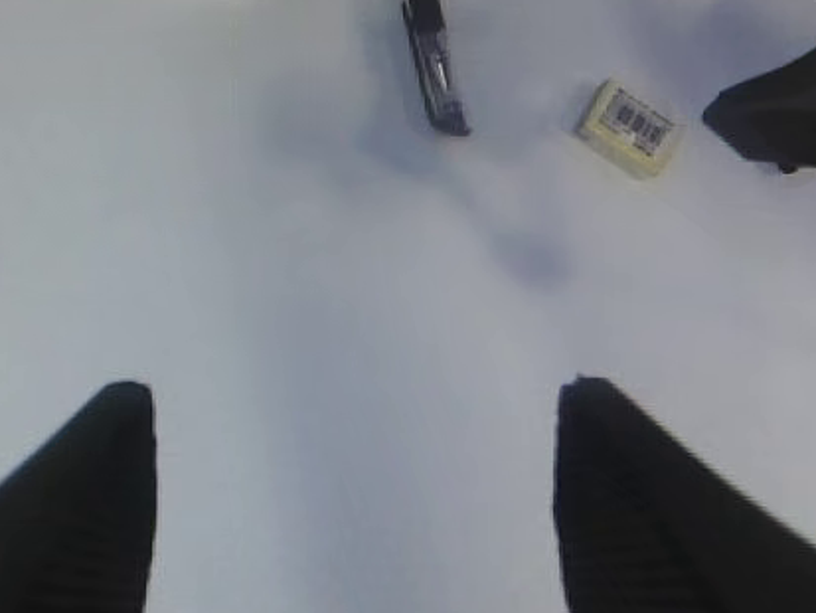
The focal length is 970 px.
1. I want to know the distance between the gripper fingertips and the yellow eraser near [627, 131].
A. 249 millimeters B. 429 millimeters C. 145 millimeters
A. 249 millimeters
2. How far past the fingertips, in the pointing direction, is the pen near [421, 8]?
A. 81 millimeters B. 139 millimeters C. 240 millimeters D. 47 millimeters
C. 240 millimeters
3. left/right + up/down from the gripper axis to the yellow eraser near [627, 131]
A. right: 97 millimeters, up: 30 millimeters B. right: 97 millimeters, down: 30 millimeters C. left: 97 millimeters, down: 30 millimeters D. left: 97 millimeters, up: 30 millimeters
B. right: 97 millimeters, down: 30 millimeters
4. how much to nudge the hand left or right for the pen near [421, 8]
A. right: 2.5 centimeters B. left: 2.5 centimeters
A. right: 2.5 centimeters
